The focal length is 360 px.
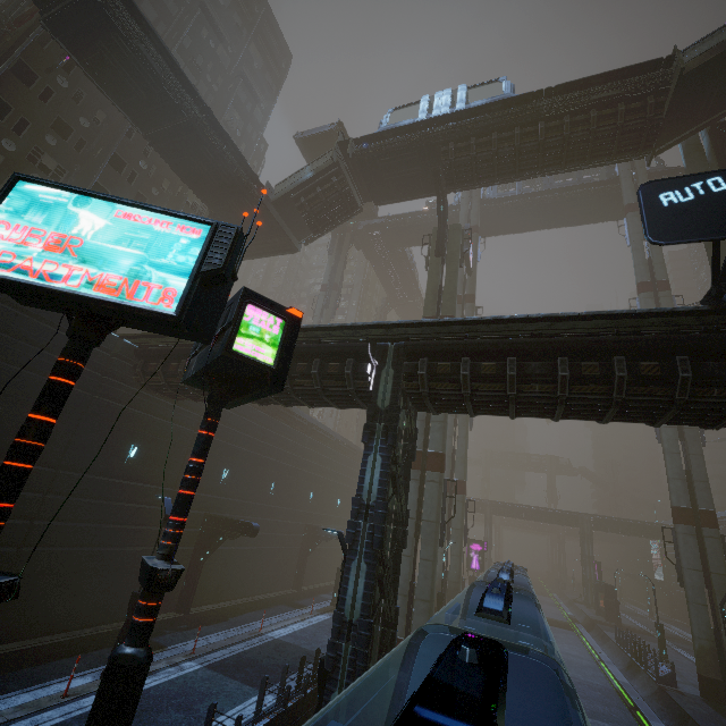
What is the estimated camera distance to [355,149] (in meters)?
25.6

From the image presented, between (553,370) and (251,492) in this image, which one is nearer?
(553,370)

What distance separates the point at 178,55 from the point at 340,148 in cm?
1874

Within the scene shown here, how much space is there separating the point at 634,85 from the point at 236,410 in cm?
2925

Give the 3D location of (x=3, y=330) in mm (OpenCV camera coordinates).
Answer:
(-12827, -1155, 12969)

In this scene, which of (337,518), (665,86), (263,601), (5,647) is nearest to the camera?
(5,647)

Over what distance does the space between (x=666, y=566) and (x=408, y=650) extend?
66.3 meters

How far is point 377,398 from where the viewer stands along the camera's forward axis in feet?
40.4

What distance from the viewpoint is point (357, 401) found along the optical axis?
13.4m

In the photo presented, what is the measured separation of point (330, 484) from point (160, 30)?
4347 centimetres

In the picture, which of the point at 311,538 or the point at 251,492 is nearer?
the point at 251,492

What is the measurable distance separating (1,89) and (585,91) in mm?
32722

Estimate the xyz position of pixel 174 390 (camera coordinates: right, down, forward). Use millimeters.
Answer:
(-8788, 1293, 16891)

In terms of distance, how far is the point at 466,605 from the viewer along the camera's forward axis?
1421 inches

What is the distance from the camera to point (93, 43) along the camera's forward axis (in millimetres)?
18797

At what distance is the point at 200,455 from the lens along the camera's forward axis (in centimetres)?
607

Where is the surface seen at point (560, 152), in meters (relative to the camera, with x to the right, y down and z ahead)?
(11.89, -12.64, 21.81)

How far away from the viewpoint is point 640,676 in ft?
79.2

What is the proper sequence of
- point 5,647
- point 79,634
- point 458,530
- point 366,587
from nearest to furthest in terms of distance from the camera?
1. point 366,587
2. point 5,647
3. point 79,634
4. point 458,530

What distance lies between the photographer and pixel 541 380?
1055 cm

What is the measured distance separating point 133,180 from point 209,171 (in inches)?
287

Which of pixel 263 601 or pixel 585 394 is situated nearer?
pixel 585 394

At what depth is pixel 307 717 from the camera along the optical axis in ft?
38.4
